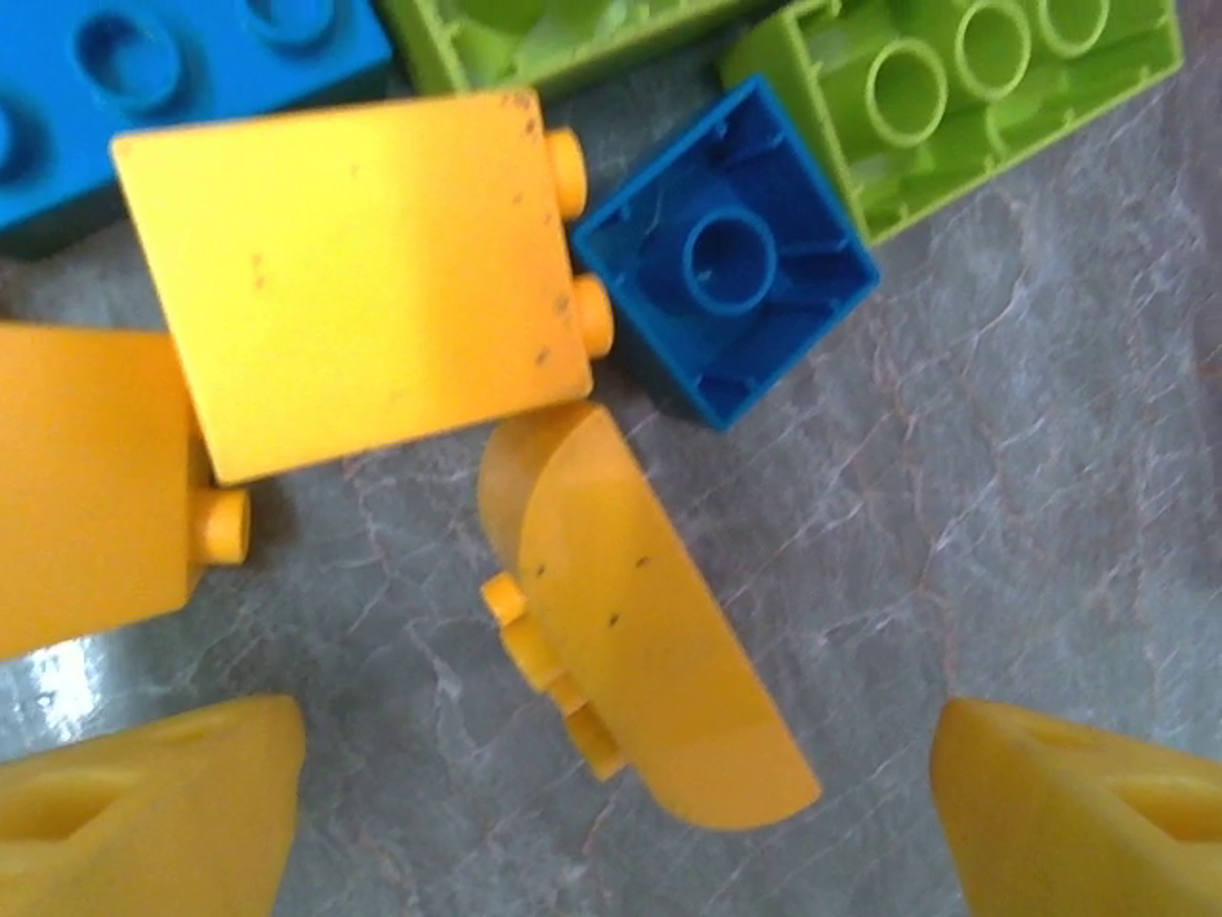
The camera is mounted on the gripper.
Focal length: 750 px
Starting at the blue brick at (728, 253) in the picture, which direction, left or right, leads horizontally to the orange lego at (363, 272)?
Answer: Left.
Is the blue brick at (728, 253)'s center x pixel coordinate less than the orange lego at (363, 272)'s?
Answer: No.
